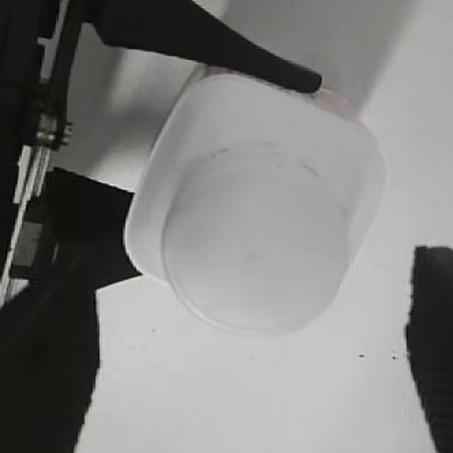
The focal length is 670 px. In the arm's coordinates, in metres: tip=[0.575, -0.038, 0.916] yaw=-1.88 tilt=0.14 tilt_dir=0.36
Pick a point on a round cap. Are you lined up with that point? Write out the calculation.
Round cap: at (255, 240)
Going straight down, the gripper lands at: (261, 260)
Error right in the image ≈ -0.001 m
Error up in the image ≈ 0.004 m
Image right, in the arm's axes = (cos(yaw), sin(yaw)) = (cos(-1.88), sin(-1.88)) = (-0.304, -0.953)
Image up, in the arm's axes = (-sin(yaw), cos(yaw)) = (0.953, -0.304)
Move = error right * image right + error up * image up = -0.001 * (-0.304, -0.953) + 0.004 * (0.953, -0.304) = (0.004, 0.000) m
Target = tip + move = (0.575, -0.038) + (0.004, 0.000) = (0.579, -0.038) m
Distance to move = sqrt(0.004^2 + 0.000^2) = 0.004 m
Lined up (within 0.02 m)? 0.004 < 0.02, so yes
